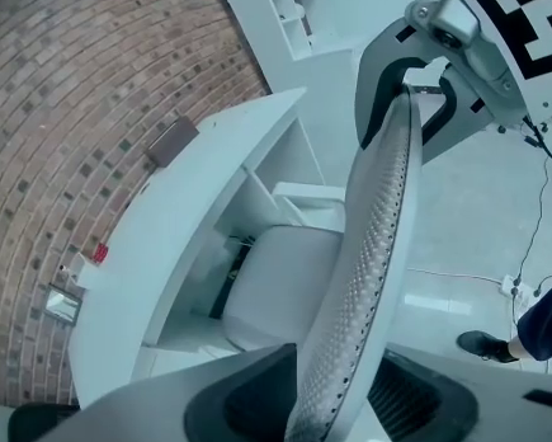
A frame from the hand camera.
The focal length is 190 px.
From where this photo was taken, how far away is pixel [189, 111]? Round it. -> The depth is 92 cm.
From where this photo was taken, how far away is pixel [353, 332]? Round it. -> The depth is 6 cm.
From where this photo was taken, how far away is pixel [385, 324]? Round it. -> The depth is 6 cm.
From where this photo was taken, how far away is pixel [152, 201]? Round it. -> The depth is 60 cm.
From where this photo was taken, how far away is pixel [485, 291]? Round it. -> The depth is 48 cm.
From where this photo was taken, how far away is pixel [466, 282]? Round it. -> The depth is 55 cm.
